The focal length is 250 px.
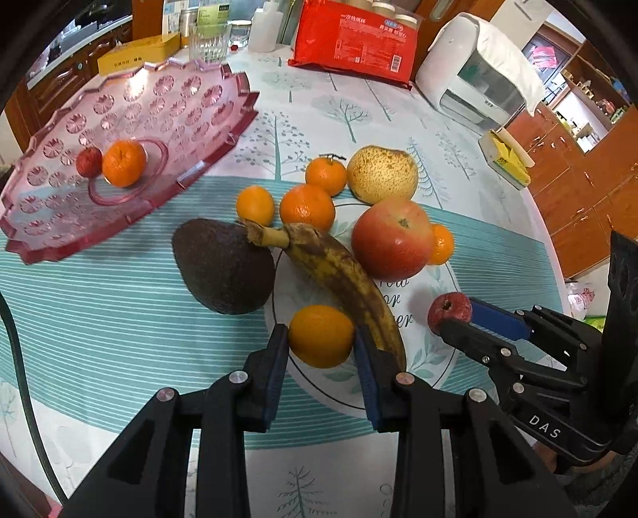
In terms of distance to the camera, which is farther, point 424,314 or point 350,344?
point 424,314

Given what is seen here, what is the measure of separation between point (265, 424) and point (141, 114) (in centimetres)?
33.3

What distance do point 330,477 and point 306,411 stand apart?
2.44 inches

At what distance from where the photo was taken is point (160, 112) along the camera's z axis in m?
0.20

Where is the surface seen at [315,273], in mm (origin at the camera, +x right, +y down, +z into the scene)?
(-1, 2, 166)

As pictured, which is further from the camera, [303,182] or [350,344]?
[303,182]

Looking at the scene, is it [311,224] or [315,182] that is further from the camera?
[315,182]

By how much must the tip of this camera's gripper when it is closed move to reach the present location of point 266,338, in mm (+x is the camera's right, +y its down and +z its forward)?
(-37, 14, 39)

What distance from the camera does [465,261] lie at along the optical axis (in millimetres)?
262

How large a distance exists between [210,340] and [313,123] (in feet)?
0.92

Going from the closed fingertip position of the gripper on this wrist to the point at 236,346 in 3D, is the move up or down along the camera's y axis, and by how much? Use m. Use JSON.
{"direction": "down", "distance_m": 0.019}

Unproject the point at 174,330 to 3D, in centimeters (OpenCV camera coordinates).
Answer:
(-10.3, 4.3, 15.1)

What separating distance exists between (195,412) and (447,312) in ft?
0.51

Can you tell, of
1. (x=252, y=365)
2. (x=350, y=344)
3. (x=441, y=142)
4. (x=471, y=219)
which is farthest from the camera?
(x=441, y=142)

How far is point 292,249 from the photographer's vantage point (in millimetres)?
154

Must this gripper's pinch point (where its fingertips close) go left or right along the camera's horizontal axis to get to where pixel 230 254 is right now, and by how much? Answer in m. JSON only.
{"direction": "left", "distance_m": 0.047}

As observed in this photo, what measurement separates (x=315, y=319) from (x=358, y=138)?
0.27 metres

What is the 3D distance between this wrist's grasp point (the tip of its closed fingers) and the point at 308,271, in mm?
51

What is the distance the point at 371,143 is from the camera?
29.7 centimetres

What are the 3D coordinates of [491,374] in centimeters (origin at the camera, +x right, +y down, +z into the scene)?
(9.9, 5.9, 10.4)

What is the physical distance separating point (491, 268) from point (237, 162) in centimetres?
33.8

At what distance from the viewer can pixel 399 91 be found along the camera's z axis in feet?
1.41

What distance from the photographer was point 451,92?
38.2 cm

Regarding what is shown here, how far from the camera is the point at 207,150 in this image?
173 millimetres

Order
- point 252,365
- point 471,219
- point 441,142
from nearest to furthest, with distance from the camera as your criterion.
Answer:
point 252,365 < point 471,219 < point 441,142

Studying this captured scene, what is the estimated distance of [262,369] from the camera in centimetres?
8.5

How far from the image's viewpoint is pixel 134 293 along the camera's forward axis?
150 mm
